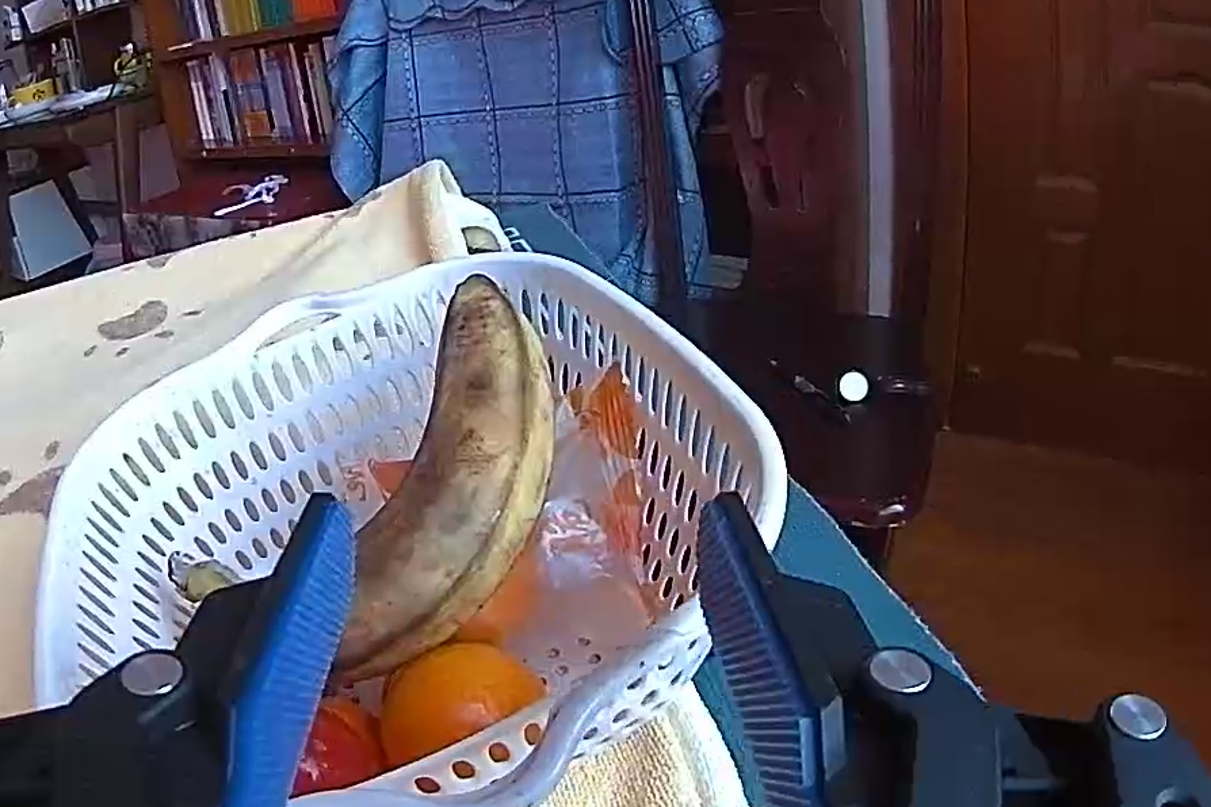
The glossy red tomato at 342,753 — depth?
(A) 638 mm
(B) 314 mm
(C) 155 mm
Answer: (C)
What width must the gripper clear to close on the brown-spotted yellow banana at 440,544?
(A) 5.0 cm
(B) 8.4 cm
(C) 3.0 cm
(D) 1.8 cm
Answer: (C)
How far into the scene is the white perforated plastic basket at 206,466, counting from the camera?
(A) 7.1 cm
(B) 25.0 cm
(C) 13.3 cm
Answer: (B)
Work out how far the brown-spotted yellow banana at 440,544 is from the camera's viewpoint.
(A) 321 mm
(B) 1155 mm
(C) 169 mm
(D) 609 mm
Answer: (C)
